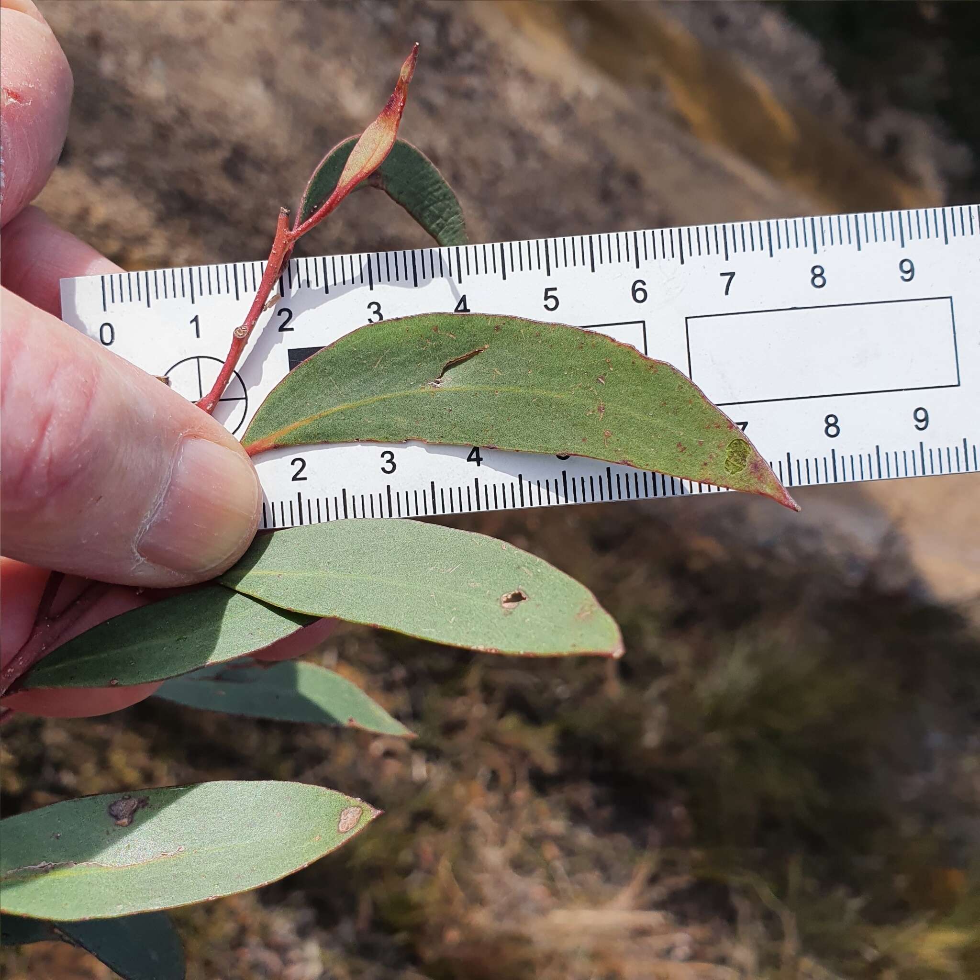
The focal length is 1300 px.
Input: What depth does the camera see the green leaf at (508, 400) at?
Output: 0.134 m.
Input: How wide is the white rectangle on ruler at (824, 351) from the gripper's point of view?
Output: 0.010 m.
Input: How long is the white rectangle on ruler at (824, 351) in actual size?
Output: 0.031 m.
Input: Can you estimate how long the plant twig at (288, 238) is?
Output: 0.045 m.
